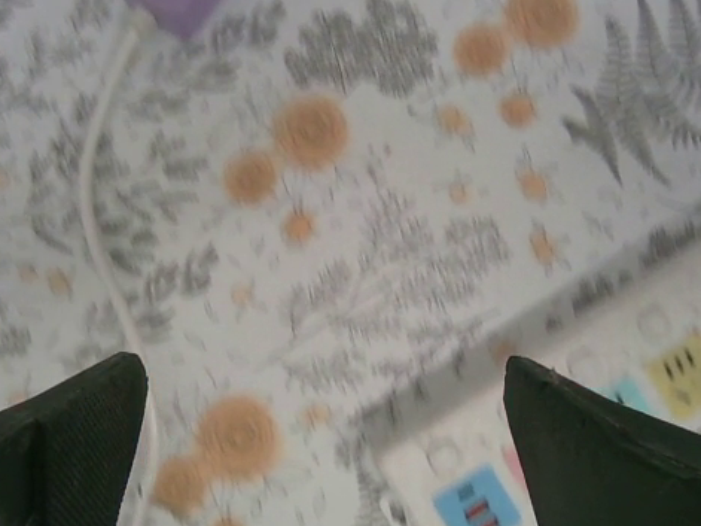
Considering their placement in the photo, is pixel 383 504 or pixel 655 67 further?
pixel 655 67

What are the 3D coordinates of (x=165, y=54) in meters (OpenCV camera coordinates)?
(-0.104, -0.117, 0.326)

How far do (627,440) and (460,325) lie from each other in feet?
0.775

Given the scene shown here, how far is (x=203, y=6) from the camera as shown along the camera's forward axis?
1.041ft

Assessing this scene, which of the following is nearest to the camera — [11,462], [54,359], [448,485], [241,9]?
[11,462]

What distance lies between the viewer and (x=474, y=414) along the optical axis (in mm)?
291

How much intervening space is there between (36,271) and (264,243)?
0.417ft

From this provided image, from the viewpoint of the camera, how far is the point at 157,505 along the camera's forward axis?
30.5 centimetres

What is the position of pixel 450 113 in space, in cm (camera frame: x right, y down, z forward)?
(5.5, -8.3, 33.4)

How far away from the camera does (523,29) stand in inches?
13.42

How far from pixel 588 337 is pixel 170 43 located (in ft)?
0.900

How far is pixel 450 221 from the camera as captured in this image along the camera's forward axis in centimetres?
32.9

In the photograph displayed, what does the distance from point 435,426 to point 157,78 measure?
24.1 cm

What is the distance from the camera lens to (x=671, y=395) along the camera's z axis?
29.8 cm

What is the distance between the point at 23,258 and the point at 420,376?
22.9cm

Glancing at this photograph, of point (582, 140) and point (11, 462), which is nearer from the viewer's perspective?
point (11, 462)

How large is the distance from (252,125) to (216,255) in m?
0.075

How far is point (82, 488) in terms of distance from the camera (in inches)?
4.21

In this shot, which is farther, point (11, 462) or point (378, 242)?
point (378, 242)

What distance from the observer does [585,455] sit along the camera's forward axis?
101mm

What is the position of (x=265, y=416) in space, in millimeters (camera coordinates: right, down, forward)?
(-47, 84, 314)

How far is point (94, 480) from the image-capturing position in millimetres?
112

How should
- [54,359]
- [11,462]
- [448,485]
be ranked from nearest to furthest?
1. [11,462]
2. [448,485]
3. [54,359]
